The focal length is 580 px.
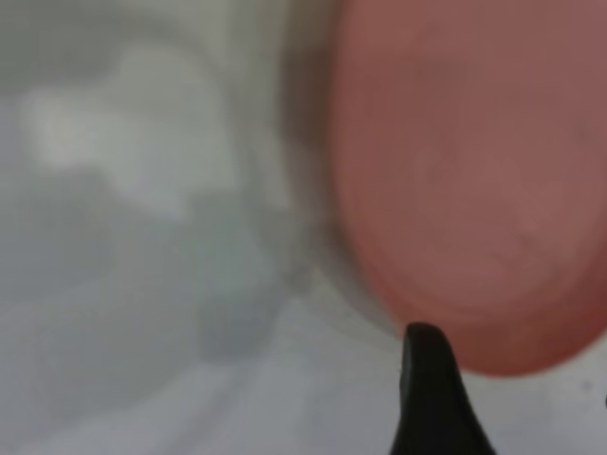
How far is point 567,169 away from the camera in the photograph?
0.854ft

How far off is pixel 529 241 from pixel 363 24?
124 mm

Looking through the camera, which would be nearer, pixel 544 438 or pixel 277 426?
pixel 277 426

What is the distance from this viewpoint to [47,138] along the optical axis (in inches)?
6.26

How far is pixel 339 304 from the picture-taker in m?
0.217

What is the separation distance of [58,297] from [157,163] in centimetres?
4.8

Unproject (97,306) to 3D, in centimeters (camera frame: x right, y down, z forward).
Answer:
(-6.3, 2.1, 17.2)

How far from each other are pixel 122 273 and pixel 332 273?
75mm

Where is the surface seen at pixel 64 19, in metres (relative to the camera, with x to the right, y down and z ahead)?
(-0.065, -0.058, 0.157)

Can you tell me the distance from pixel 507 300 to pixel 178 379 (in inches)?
5.78

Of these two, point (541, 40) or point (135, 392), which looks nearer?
point (135, 392)

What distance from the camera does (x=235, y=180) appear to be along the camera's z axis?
18.8cm

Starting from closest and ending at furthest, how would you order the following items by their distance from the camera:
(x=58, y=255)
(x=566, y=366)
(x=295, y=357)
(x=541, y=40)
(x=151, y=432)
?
(x=58, y=255) < (x=151, y=432) < (x=295, y=357) < (x=541, y=40) < (x=566, y=366)

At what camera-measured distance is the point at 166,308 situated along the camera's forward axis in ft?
0.602

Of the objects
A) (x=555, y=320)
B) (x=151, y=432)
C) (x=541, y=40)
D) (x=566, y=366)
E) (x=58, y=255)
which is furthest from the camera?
(x=566, y=366)

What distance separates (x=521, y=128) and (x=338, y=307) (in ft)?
0.351

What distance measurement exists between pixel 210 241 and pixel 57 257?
4.5 centimetres

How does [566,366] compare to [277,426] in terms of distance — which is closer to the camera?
[277,426]

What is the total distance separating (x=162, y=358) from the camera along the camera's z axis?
0.609 ft

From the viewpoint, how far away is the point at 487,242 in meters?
0.244

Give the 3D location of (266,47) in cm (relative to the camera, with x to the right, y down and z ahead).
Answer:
(-1.4, -6.0, 18.6)

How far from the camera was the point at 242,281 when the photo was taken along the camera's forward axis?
195 millimetres

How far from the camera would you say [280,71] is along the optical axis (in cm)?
18.9
